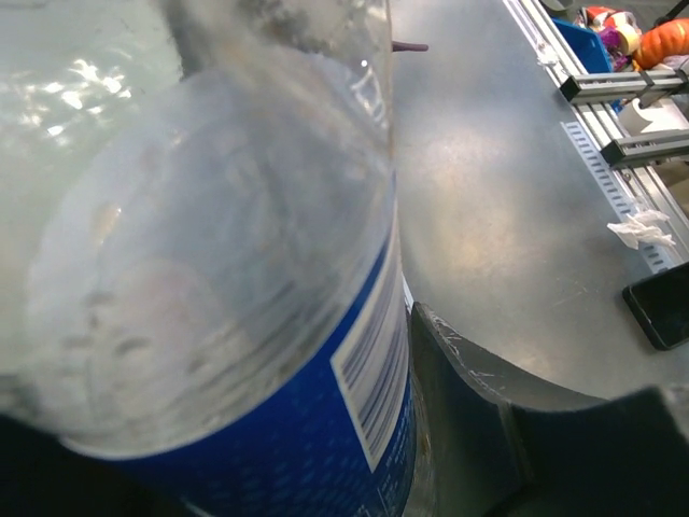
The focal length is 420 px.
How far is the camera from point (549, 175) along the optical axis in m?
0.553

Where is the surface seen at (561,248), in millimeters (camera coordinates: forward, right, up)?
(502, 256, 16)

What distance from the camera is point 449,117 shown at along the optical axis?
0.547m

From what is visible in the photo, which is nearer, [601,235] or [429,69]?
[601,235]

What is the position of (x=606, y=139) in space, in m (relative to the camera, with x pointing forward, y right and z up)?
(0.620, 0.385, 0.182)

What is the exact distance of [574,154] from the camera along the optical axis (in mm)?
586

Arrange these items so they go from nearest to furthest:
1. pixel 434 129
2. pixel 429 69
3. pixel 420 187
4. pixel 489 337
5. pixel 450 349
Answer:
pixel 450 349 < pixel 489 337 < pixel 420 187 < pixel 434 129 < pixel 429 69

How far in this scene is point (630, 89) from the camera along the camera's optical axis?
66.2 cm

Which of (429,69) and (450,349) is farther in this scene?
(429,69)

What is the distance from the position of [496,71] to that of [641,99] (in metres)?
0.258

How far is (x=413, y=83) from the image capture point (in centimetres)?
55.8

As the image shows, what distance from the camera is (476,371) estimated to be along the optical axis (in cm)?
9.1

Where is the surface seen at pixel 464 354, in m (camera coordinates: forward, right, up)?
(0.101, 0.028, -0.022)

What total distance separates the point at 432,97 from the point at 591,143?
0.825 ft

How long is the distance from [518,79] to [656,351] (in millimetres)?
416

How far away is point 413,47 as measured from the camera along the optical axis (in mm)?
585

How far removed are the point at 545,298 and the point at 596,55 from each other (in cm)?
87.1

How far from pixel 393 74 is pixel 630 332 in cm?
42.7

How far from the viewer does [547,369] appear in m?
0.425

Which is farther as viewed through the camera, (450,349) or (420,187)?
(420,187)

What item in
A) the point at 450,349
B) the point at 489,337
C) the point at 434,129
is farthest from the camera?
the point at 434,129

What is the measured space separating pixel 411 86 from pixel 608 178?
305 mm

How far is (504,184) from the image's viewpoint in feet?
1.713
